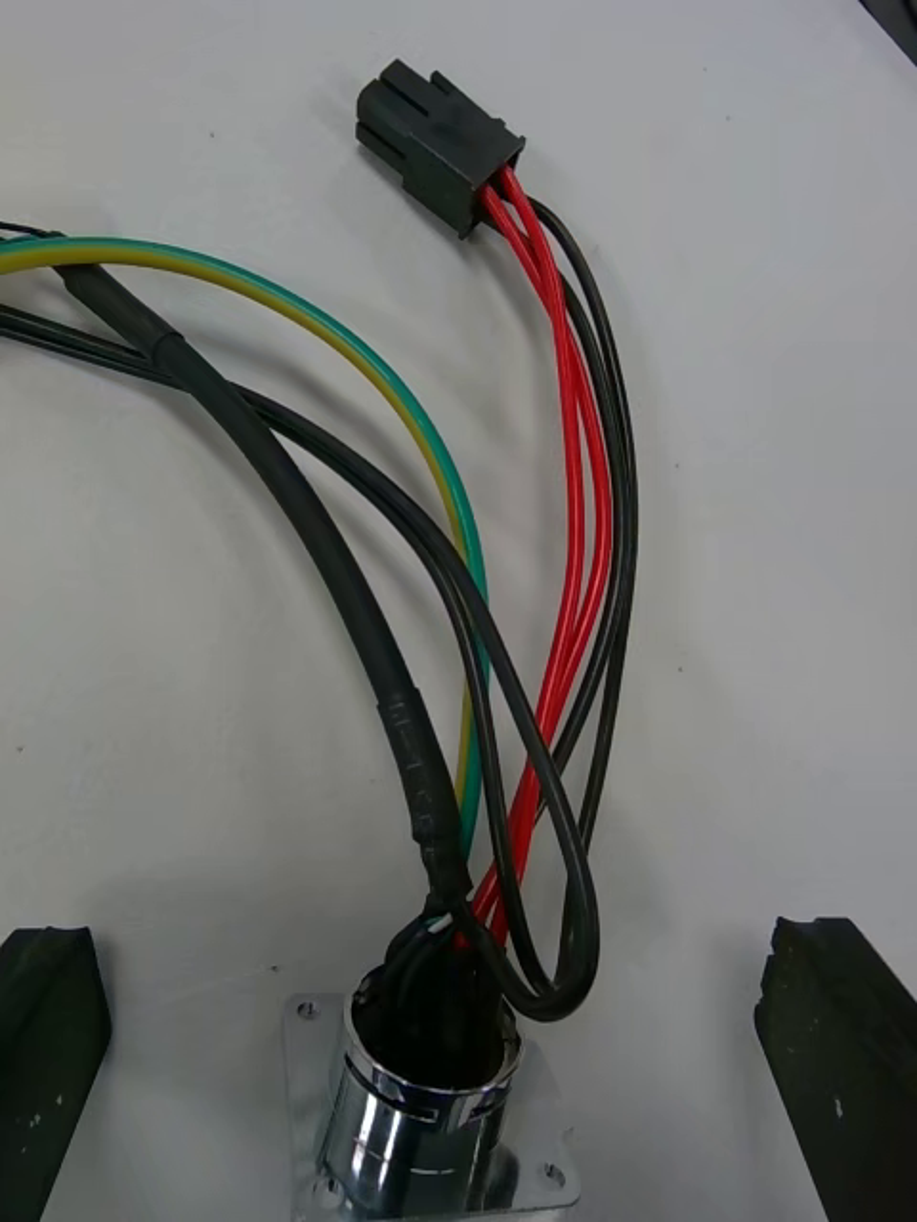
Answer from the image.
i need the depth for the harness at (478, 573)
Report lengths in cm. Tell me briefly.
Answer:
From the lens, the harness at (478, 573) is about 11.1 cm away.
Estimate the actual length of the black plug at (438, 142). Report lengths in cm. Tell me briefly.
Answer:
The true length of the black plug at (438, 142), not its pixel size, is 2.6 cm.
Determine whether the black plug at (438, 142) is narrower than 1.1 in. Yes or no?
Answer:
Yes.
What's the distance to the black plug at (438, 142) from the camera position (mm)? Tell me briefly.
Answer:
The camera sees the black plug at (438, 142) at a depth of 118 mm.
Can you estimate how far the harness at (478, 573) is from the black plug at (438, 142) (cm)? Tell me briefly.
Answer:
The black plug at (438, 142) and the harness at (478, 573) sit about 7.0 cm from each other.
